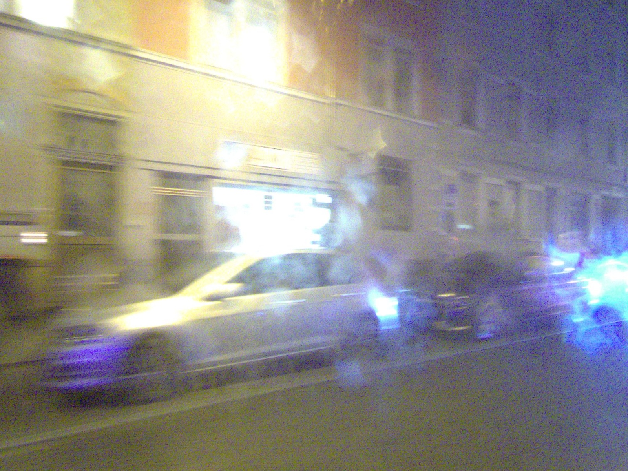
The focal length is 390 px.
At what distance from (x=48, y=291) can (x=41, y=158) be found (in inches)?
92.8

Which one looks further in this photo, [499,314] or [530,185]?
[530,185]

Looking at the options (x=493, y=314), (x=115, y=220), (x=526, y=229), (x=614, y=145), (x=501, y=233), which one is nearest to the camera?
(x=493, y=314)

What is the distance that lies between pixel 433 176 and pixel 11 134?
10.5m

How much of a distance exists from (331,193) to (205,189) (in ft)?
12.3

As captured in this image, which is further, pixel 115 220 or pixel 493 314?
pixel 115 220

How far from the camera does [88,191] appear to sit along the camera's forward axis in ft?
25.1

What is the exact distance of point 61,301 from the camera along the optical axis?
7086 mm

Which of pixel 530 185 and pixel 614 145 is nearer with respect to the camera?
pixel 530 185

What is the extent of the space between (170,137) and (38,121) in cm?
232

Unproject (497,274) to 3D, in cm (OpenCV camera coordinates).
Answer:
(313, 64, 663)

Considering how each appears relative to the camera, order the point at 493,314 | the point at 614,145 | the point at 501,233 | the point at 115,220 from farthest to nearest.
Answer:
the point at 614,145
the point at 501,233
the point at 115,220
the point at 493,314

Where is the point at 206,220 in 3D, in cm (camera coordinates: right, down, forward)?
(-243, -32, 872)

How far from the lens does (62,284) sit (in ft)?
24.1

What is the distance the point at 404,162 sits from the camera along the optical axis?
38.8 feet

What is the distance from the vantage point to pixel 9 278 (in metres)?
6.24

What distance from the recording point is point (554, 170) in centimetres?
1616

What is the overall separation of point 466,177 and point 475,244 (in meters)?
2.29

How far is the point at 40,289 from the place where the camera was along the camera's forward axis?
22.9 ft

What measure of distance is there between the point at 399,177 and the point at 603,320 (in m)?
7.33

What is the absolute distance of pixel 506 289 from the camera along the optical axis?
6553 millimetres

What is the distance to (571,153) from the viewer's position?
17.1 m

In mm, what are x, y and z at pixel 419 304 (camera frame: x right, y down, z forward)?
(1780, 1121, 6532)
